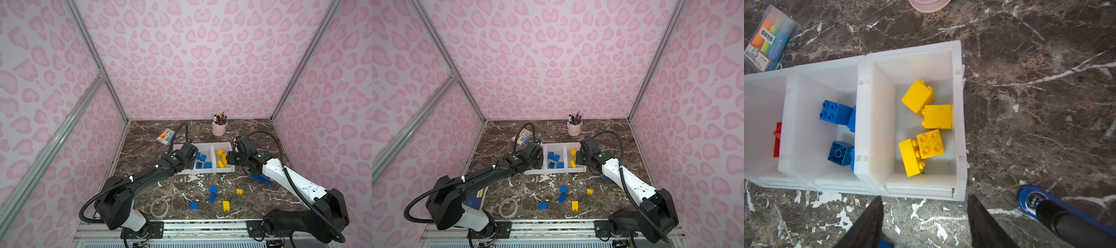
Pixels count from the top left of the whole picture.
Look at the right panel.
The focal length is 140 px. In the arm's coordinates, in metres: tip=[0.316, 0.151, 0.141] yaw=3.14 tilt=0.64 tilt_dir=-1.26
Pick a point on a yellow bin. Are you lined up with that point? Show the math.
Yellow bin: pixel (913, 64)
Where the gripper would land, going straight down: (941, 170)
Error right in the picture ≈ -0.027 m
Error up in the picture ≈ 0.135 m
Picture right, in the arm's axes = (cos(yaw), sin(yaw)) = (cos(3.14), sin(3.14)) = (-1.000, 0.002)
Picture up, in the arm's axes = (-sin(yaw), cos(yaw)) = (-0.002, -1.000)
Move = error right × picture right + error up × picture up = -0.027 × (-1.000, 0.002) + 0.135 × (-0.002, -1.000) = (0.027, -0.135) m
Goal = tip + move = (0.316, 0.151) + (0.027, -0.135) = (0.343, 0.016) m
Distance to move = √(0.027² + (-0.135)²) = 0.138 m
Lined up (within 0.02 m)? 0.138 ≥ 0.02, so no
